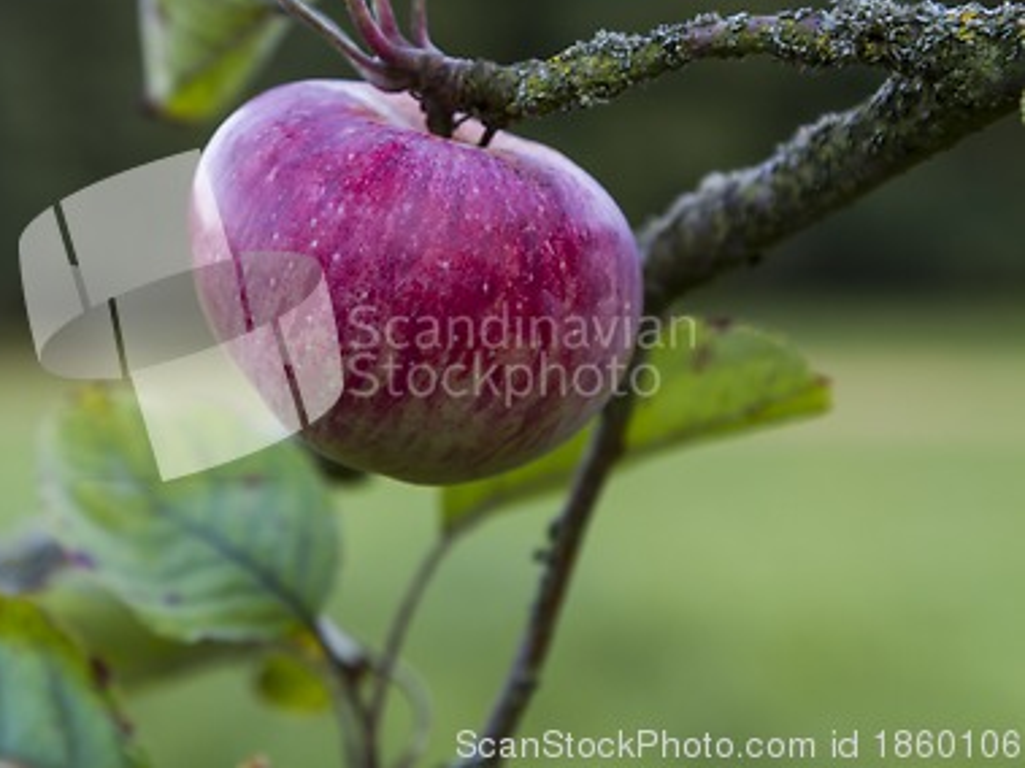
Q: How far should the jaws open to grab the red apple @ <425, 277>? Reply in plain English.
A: Approximately 64 mm.
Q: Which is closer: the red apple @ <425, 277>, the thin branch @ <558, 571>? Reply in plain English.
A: The red apple, by the look of it.
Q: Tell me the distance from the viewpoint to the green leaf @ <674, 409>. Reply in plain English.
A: About 450 mm.
